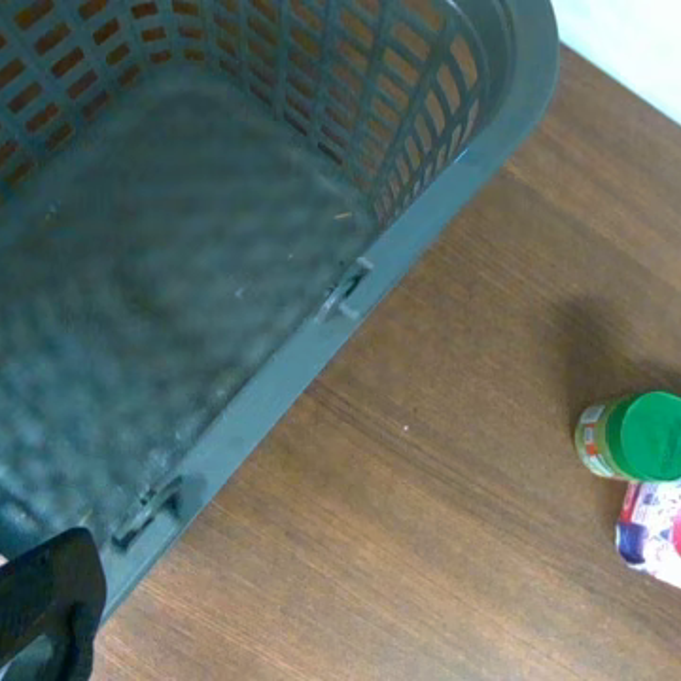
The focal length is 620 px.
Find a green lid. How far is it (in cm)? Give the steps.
Position in the image: (655, 434)
Endpoints: (653, 392), (653, 479)
Apparent size = 479 - 392 = 87 px
True size ≈ 6.3 cm
Depth = focal length * true size / apparent size = 620 * 6.3 / 87 = 44.9 cm
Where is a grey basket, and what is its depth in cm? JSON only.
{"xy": [133, 188], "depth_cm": 46.8}
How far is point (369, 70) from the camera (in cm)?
35.7
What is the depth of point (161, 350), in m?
0.453
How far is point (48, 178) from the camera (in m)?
0.455
